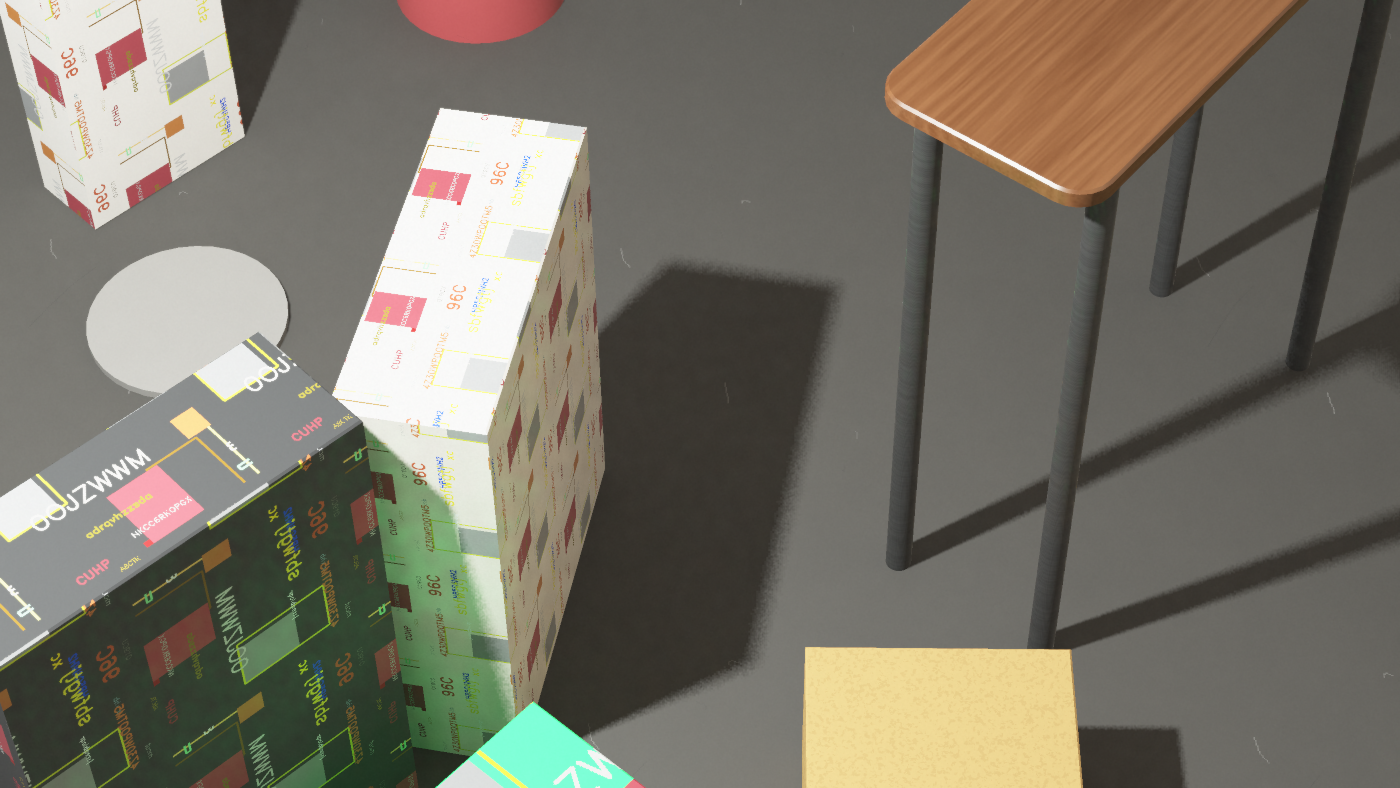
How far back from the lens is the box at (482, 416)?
0.979 metres
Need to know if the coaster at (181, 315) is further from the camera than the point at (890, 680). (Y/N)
Y
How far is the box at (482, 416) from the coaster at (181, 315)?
0.349 metres
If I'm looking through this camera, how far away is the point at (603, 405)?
1.253 metres
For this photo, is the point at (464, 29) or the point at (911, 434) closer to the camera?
the point at (911, 434)
